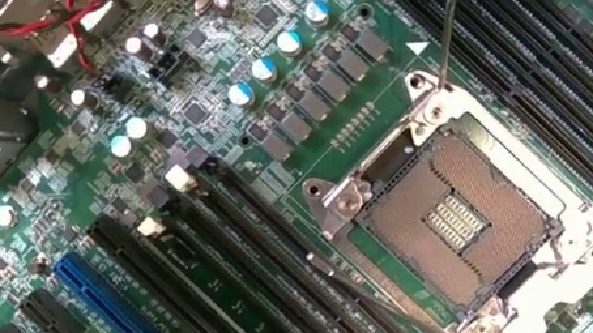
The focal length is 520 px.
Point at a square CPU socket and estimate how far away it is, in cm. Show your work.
Position in the image: (447, 213)
Edges: (400, 168), (512, 276)
Size in pixels = sqrt((512 - 400)**2 + (276 - 168)**2) = 156 px
Actual size ~ 5.9 cm
Distance from the camera = focal length * actual size / size in pixels = 520 * 5.9 / 156 = 19.7 cm
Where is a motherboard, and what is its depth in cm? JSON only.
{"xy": [250, 200], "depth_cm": 19.6}
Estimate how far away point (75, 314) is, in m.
0.209
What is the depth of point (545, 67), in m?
0.192
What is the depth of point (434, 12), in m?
0.189
